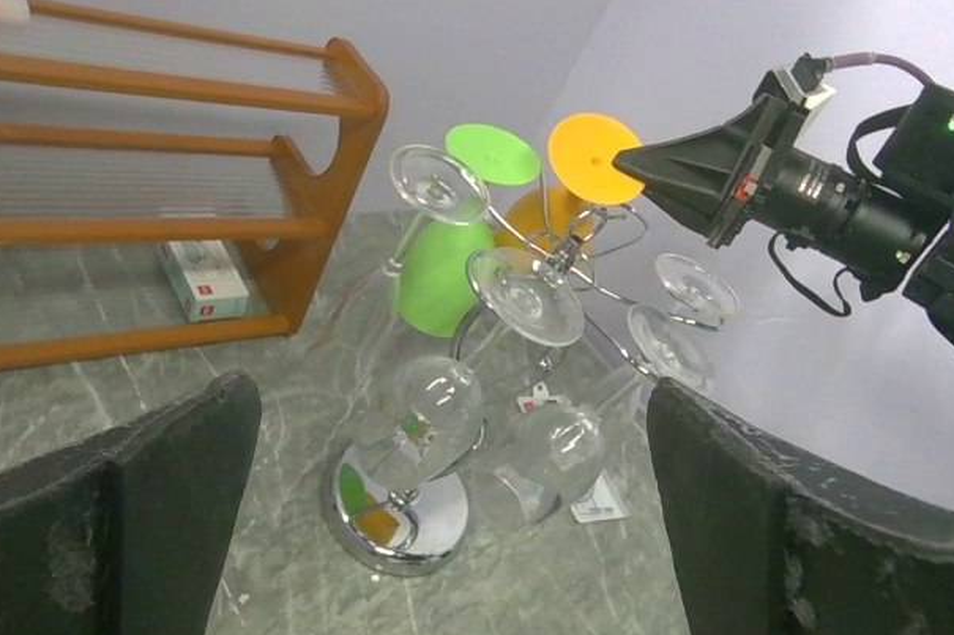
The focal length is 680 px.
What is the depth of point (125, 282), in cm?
70.3
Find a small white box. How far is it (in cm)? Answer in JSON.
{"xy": [208, 287], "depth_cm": 67.9}
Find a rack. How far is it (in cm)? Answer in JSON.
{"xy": [98, 185], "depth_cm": 56.9}
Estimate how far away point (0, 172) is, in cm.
52.8
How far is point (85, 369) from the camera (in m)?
0.612
